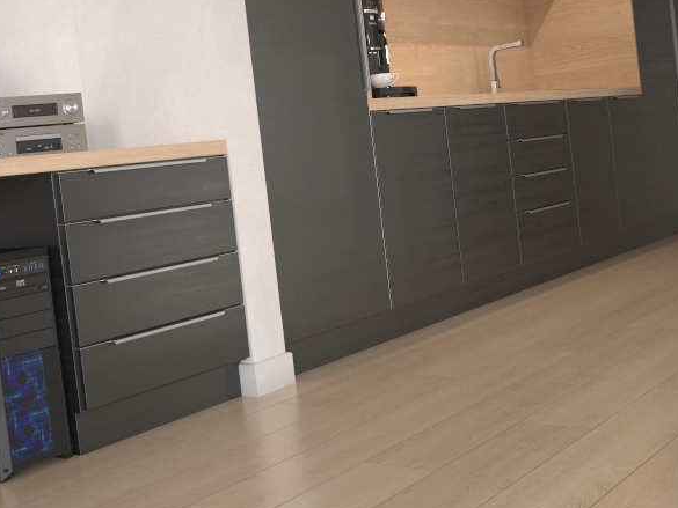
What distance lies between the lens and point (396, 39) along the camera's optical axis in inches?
189

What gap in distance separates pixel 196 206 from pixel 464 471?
42.9 inches

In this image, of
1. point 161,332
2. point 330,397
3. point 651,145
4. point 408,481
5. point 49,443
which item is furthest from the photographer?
point 651,145

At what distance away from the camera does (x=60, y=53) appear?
3.19 meters

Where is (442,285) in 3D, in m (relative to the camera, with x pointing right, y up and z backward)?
(0.38, -0.11, -3.87)

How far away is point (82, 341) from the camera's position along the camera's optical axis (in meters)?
2.49

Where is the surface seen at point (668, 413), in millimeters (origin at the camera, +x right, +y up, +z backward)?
(736, -357, -2412)

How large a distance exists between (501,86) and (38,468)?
3.63 meters

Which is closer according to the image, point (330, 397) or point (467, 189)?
point (330, 397)

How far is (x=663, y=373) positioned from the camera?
2.80 metres

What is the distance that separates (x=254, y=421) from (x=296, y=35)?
1.24 m

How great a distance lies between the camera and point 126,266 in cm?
261

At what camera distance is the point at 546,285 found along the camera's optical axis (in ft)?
15.1

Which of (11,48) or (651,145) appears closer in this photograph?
(11,48)

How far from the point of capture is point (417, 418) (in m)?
2.58

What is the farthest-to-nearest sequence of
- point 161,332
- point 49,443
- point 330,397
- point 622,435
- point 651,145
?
point 651,145, point 330,397, point 161,332, point 49,443, point 622,435

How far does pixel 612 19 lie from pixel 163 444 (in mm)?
4032

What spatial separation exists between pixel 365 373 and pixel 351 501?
1.16 m

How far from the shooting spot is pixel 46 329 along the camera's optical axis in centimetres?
244

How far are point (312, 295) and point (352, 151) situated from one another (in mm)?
536

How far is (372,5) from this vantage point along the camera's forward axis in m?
3.77

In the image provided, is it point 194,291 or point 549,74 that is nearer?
point 194,291

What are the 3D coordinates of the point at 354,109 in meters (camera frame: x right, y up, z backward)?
(0.05, 0.49, -3.46)
